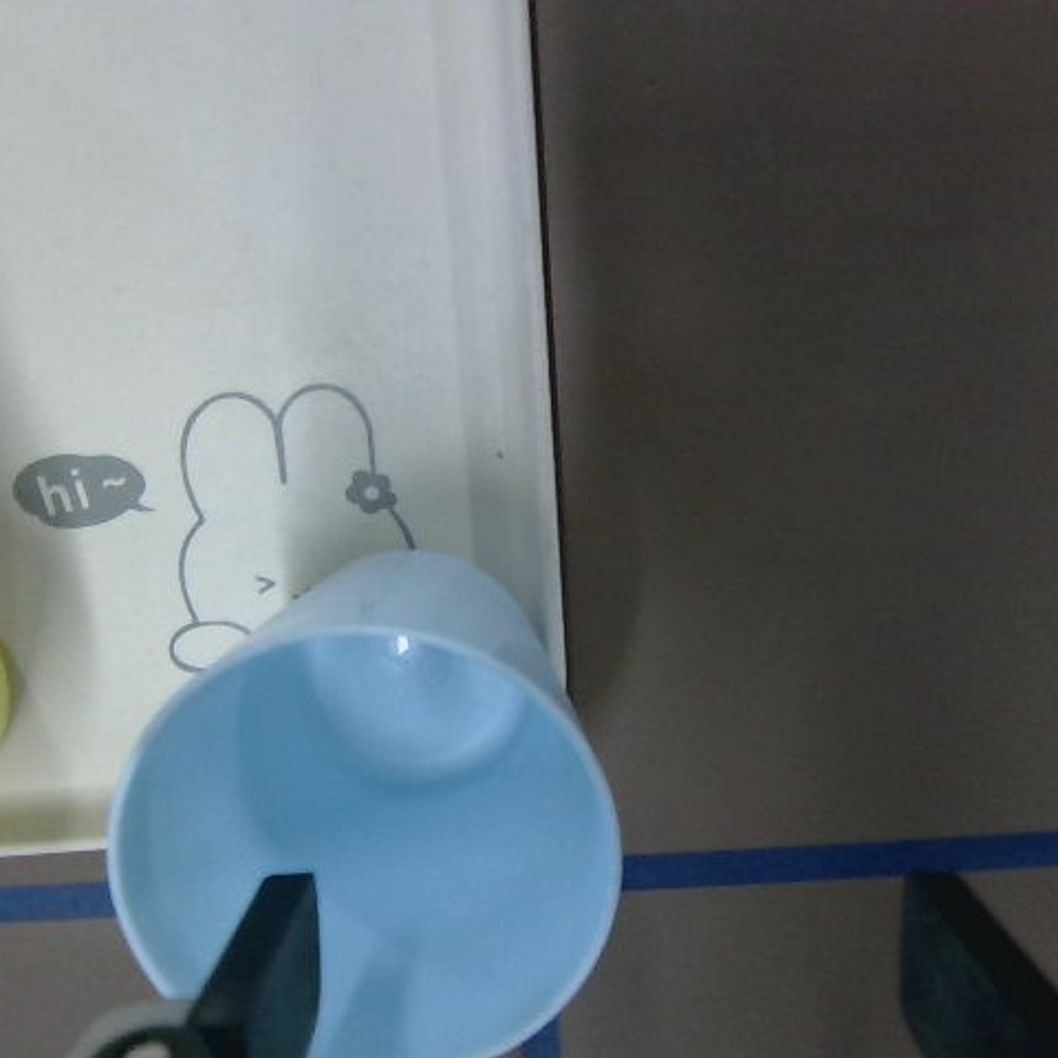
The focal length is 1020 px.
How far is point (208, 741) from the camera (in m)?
0.180
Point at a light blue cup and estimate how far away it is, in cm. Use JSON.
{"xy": [369, 816], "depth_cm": 22.0}
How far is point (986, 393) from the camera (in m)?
0.225
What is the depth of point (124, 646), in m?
0.232
